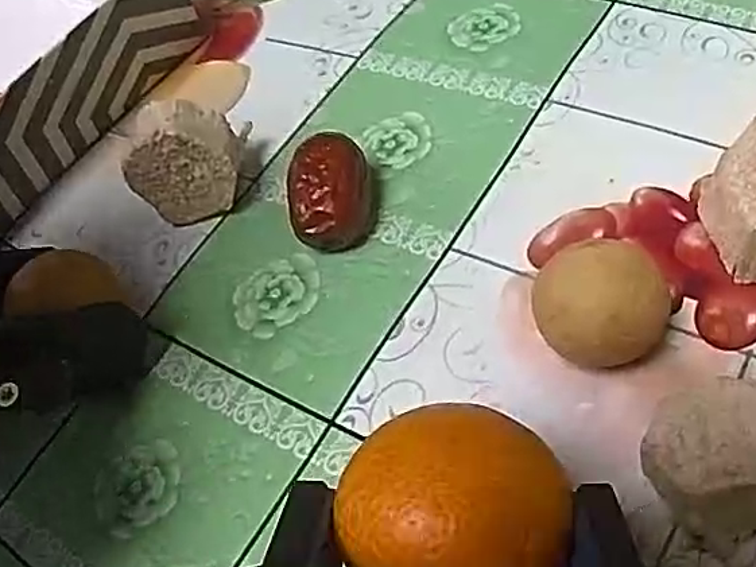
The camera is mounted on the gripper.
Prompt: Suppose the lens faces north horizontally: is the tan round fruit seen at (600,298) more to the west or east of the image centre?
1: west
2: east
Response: 2

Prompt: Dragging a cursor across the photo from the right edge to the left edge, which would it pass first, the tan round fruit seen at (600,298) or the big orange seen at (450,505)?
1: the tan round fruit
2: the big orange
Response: 1

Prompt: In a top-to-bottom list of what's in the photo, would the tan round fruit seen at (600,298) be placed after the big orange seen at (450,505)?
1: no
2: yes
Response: 1

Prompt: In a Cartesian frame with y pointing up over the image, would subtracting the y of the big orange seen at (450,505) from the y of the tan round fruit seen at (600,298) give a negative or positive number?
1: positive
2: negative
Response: 1

